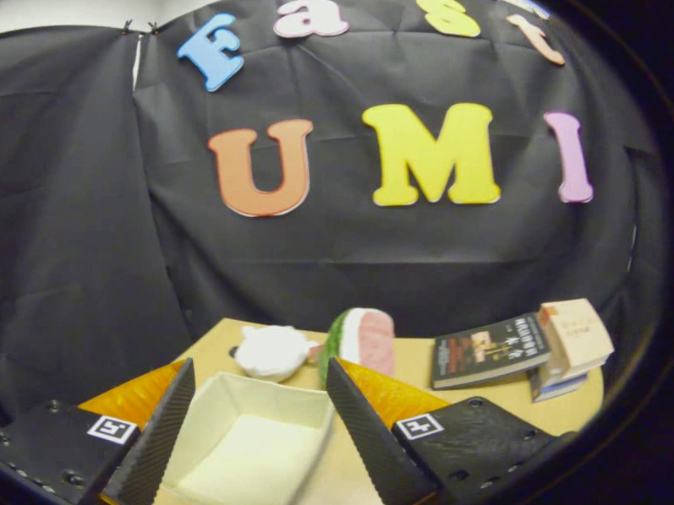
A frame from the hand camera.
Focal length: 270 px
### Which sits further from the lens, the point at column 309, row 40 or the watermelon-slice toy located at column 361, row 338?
The point at column 309, row 40

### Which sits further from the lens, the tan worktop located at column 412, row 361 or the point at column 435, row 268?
The point at column 435, row 268

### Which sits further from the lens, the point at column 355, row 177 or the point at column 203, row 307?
The point at column 203, row 307

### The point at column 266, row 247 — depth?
81.0cm

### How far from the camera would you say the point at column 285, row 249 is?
80.5cm

